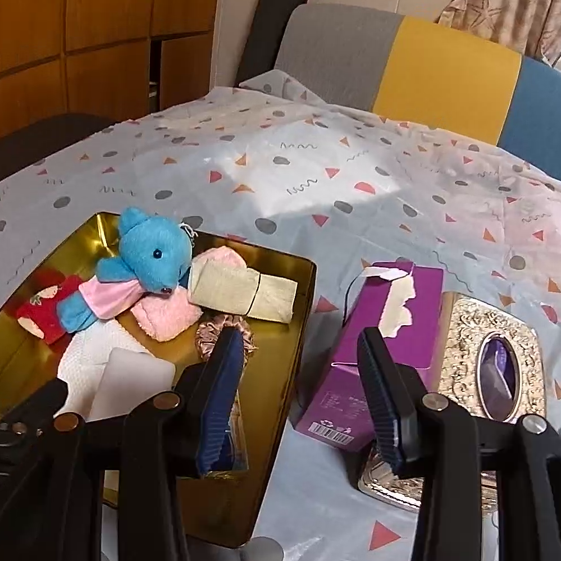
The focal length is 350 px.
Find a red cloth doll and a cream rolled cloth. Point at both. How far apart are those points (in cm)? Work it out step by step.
Red cloth doll: at (46, 306), depth ≈ 26.4 cm
Cream rolled cloth: at (240, 289), depth ≈ 31.9 cm
Gap across the image ≈ 19.0 cm
Depth gap = 31.9 − 26.4 = 5.5 cm
Distance = √(gap across the image² + depth gap²) = √(19.0² + 5.5²) = 19.8 cm
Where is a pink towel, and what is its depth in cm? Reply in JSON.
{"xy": [167, 314], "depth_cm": 28.7}
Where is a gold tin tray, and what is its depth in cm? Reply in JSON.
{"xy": [285, 334], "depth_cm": 33.9}
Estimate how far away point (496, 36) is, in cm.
84.7
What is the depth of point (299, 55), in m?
1.022
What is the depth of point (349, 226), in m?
0.513
